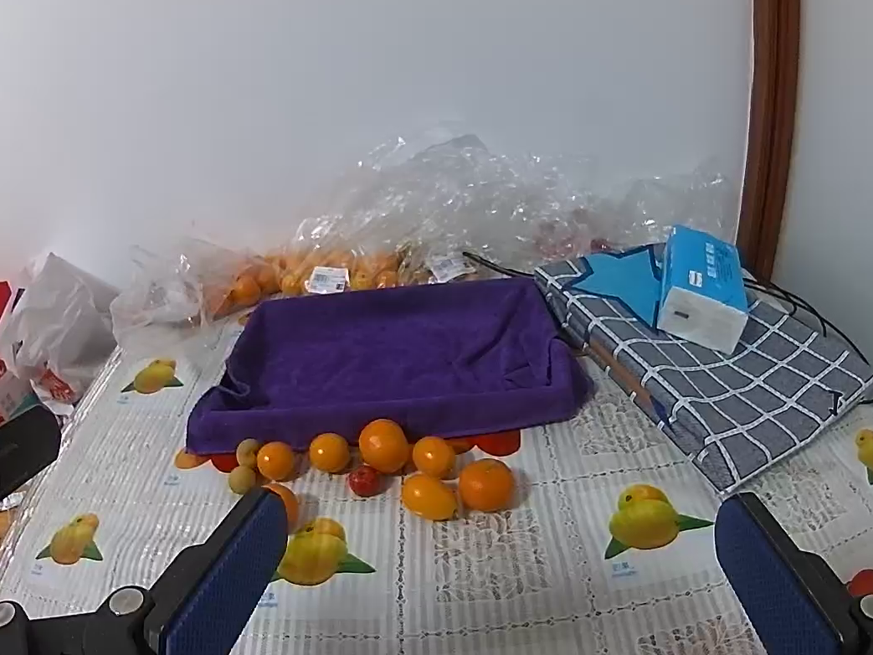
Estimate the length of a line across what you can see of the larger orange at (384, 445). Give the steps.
Physical size: about 4.3 cm
Endpoints: (361, 431), (408, 459)
Size in the image = sqrt((408 - 361)^2 + (459 - 431)^2) = 55 px
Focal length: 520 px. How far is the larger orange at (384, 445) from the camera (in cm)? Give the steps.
Distance from the camera = focal length * physical size / size in the image = 520 * 4.3 / 55 = 40.7 cm
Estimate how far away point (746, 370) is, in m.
0.473
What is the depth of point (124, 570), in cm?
30.2
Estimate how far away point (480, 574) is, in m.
0.322
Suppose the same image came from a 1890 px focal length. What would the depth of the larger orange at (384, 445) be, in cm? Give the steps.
Distance from the camera = focal length * physical size / size in the image = 1890 * 4.3 / 55 = 147.8 cm
